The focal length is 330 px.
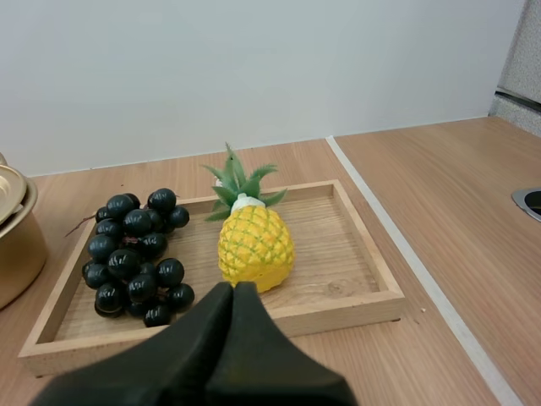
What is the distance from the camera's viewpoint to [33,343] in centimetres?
21.9

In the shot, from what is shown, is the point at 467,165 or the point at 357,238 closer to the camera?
the point at 357,238

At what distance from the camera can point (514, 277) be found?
0.260 metres

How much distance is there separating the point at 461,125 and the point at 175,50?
0.418 metres

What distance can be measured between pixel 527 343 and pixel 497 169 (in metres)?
0.238

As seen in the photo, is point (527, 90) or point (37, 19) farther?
point (527, 90)

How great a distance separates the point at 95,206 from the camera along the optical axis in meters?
0.390

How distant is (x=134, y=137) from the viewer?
1.484 feet

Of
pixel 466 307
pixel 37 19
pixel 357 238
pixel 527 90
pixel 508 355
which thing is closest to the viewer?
pixel 508 355

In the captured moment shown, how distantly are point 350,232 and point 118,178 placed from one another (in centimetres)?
31.8

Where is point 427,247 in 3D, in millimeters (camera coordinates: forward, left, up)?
(294, -139, -37)

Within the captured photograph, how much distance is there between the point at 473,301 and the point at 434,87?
34.2 centimetres

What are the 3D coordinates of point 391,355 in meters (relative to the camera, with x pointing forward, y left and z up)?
(0.217, -0.080, -0.100)

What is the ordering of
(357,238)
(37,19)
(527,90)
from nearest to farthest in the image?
(357,238)
(37,19)
(527,90)

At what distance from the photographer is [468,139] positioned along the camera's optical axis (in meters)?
0.452

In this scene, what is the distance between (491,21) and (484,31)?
0.013 meters

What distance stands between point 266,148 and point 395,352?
33.0cm

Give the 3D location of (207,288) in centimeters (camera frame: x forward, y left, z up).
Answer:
(26.6, 5.3, -6.6)

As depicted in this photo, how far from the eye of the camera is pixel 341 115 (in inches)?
18.72

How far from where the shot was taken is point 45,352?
21.4 cm

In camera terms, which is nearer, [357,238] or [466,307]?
[466,307]

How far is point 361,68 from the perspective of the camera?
440 millimetres

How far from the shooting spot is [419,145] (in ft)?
1.476
